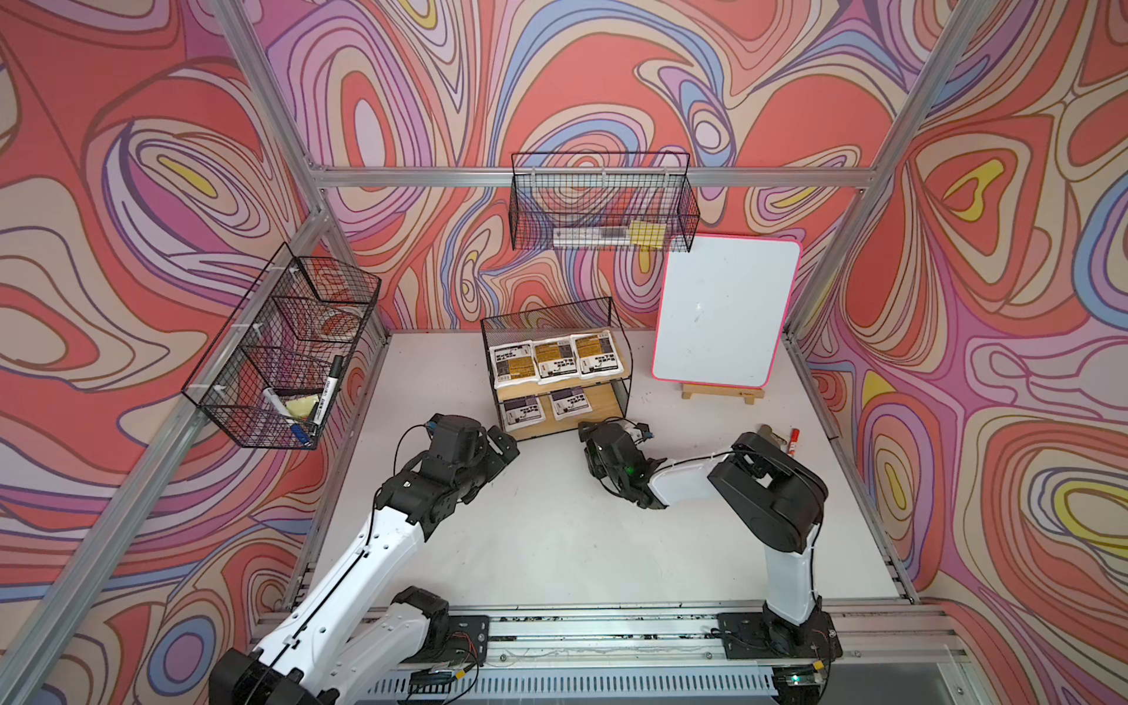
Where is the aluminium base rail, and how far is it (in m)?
(490, 655), 0.738 m
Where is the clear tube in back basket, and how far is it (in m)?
(571, 235), 0.831 m
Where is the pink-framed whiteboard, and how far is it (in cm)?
(725, 302), 95.4 cm
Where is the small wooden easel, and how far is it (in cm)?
(748, 394), 103.0 cm
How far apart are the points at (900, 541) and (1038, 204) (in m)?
0.643
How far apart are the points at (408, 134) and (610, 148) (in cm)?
41.1
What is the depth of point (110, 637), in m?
0.525
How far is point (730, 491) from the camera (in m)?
0.525
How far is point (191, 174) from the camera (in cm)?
64.0
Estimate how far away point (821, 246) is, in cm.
107.2
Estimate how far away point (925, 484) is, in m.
0.813
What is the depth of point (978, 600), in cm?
70.6
